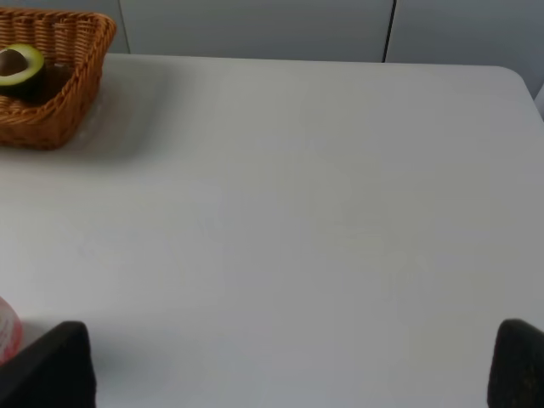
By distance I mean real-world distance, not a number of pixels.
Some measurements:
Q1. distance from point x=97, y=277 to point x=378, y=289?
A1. 0.238 m.

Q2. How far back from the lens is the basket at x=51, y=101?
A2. 0.485 m.

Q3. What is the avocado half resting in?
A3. A wicker basket

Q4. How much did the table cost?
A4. Can't tell from the photo

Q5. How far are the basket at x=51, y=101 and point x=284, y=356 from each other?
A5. 0.317 m.

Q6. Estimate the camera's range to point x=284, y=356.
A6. 0.391 m.

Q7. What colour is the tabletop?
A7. The tabletop is white.

